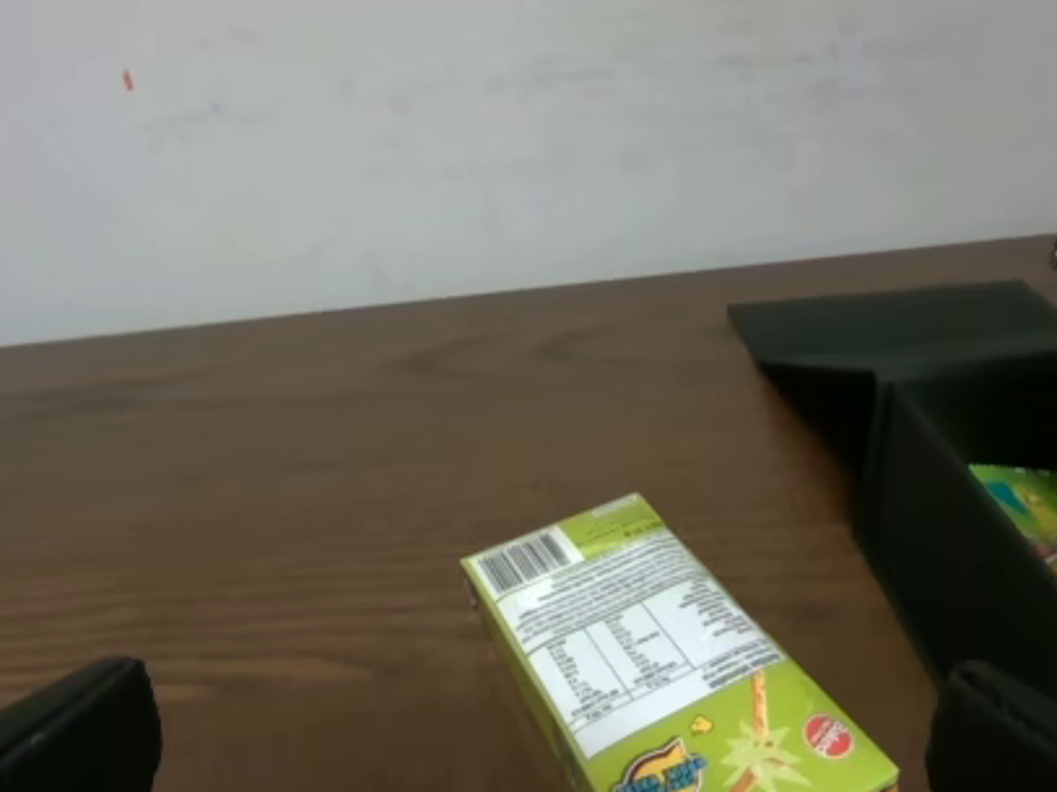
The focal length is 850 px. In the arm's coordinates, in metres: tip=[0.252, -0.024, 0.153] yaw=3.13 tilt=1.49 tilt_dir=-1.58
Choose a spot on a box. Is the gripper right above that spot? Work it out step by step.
Box: pixel (728, 772)
Going straight down, the gripper lands: below the image
Error right in the image ≈ 0.046 m
Error up in the image ≈ 0.090 m
Image right, in the arm's axes = (cos(yaw), sin(yaw)) = (cos(3.13), sin(3.13)) = (-1.000, 0.012)
Image up, in the arm's axes = (-sin(yaw), cos(yaw)) = (-0.012, -1.000)
Move = error right * image right + error up * image up = 0.046 * (-1.000, 0.012) + 0.090 * (-0.012, -1.000) = (-0.047, -0.089) m
New position = tip + move = (0.252, -0.024) + (-0.047, -0.089) = (0.205, -0.113) m
Length of the move = sqrt((-0.047)^2 + (-0.089)^2) = 0.101 m
Lined up (within 0.02 m)? 0.101 >= 0.02, so no
